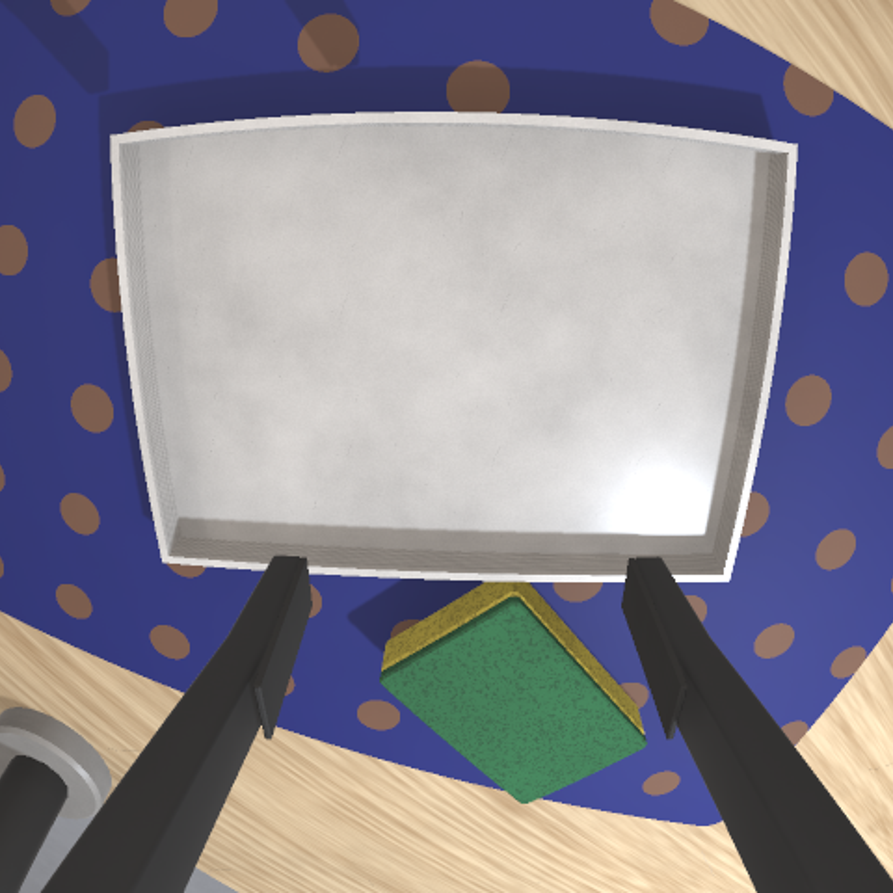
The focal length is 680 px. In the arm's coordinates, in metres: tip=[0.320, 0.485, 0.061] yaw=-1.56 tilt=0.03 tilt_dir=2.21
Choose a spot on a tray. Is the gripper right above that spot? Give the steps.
Tray: pixel (451, 341)
Spot straight below the gripper: (470, 389)
Gap right in the image ~ -0.008 m
Gap up in the image ~ 0.018 m
Image right, in the arm's axes = (cos(yaw), sin(yaw)) = (cos(-1.56), sin(-1.56)) = (0.011, -1.000)
Image up, in the arm's axes = (-sin(yaw), cos(yaw)) = (1.000, 0.011)
Move = gap right * image right + gap up * image up = -0.008 * (0.011, -1.000) + 0.018 * (1.000, 0.011) = (0.018, 0.008) m
Target = tip + move = (0.320, 0.485) + (0.018, 0.008) = (0.338, 0.493) m
Length of the move = sqrt(0.018**2 + 0.008**2) = 0.01970 m
Lined up (within 0.02 m)? 0.01970 < 0.02, so yes
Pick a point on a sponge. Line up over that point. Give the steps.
Sponge: pixel (512, 691)
Spot straight below the gripper: (470, 389)
Gap right in the image ~ 0.021 m
Gap up in the image ~ -0.128 m
Image right, in the arm's axes = (cos(yaw), sin(yaw)) = (cos(-1.56), sin(-1.56)) = (0.011, -1.000)
Image up, in the arm's axes = (-sin(yaw), cos(yaw)) = (1.000, 0.011)
Move = gap right * image right + gap up * image up = 0.021 * (0.011, -1.000) + (-0.128) * (1.000, 0.011) = (-0.128, -0.022) m
Target = tip + move = (0.320, 0.485) + (-0.128, -0.022) = (0.192, 0.463) m
Length of the move = sqrt((-0.128)**2 + (-0.022)**2) = 0.130 m
Lined up to begin with (within 0.02 m)? 0.130 >= 0.02, so no
